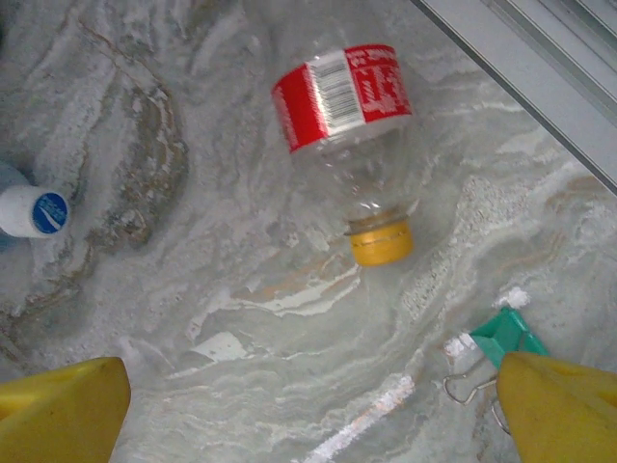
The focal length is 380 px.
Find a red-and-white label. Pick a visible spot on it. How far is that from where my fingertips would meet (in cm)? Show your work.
Where the fingertips would meet: pixel (314, 374), depth ~ 9.3 cm
Red-and-white label: pixel (348, 89), depth ~ 15.7 cm
Forward = object depth - fingertip depth = 15.7 - 9.3 = 6.4 cm
Right of the fingertips ~ 1.5 cm
Down from the fingertips ~ -9.5 cm
Distance = sqrt(forward**2 + right**2 + down**2) = sqrt(6.4**2 + 1.5**2 + (-9.5)**2) = 11.6 cm
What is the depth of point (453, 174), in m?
0.207
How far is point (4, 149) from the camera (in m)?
0.260
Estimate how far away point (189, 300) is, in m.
0.247
